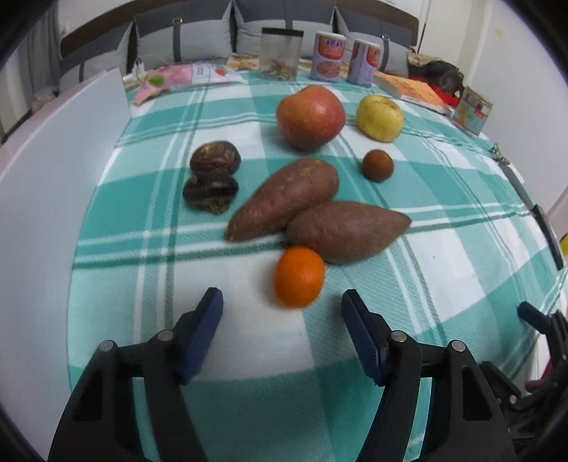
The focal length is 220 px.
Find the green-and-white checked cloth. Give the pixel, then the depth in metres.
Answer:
[444,284], 0.133 metres

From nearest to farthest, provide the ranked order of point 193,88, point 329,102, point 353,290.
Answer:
point 353,290 → point 329,102 → point 193,88

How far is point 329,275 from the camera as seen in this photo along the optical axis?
134 millimetres

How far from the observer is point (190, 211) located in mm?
156

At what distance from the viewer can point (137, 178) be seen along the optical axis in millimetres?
176

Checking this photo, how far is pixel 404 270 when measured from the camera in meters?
0.138

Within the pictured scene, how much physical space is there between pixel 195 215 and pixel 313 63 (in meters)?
0.425

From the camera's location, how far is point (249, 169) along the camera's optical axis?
187 mm

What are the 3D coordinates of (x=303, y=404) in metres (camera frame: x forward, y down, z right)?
(0.089, 0.088, 0.012)

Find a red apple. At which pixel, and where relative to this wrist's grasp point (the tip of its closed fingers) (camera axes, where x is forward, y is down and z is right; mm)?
(311, 117), offset (36, -134, 26)

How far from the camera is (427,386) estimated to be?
0.090 m

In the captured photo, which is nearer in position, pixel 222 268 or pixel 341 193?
pixel 222 268

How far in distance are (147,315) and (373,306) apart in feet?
0.457

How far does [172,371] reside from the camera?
0.057 m

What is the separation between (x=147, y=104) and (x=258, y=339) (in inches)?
16.34

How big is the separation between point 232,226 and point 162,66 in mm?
1220

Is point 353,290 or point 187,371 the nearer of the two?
point 187,371

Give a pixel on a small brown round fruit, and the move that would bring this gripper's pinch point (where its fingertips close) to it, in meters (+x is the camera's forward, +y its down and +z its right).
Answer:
(377, 165), offset (0.047, -0.097, 0.087)

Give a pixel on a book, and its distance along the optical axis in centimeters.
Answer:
(412, 89), 40.8 centimeters

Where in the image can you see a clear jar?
[280,53]

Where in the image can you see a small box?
(474, 110)

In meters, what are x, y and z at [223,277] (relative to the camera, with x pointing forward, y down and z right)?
(0.129, 0.025, -0.035)

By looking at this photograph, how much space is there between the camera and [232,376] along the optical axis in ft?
0.316
